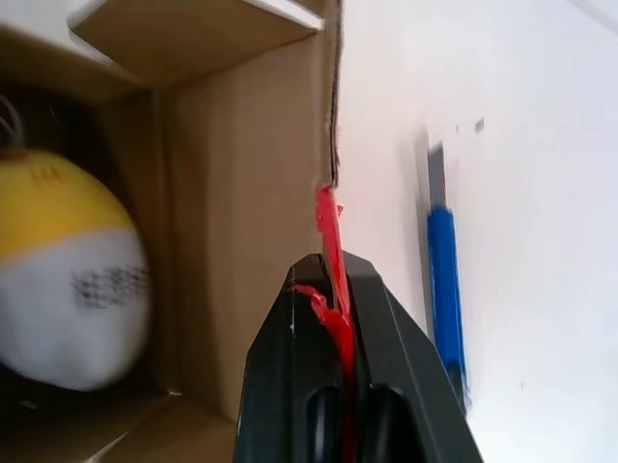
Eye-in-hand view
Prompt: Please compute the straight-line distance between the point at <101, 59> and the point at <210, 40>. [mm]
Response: 38

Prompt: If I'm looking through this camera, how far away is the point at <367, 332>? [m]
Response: 0.06

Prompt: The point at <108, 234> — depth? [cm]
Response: 12

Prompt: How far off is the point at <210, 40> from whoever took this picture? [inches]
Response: 4

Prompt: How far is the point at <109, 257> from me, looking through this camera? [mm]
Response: 118

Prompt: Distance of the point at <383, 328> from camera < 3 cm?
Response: No.

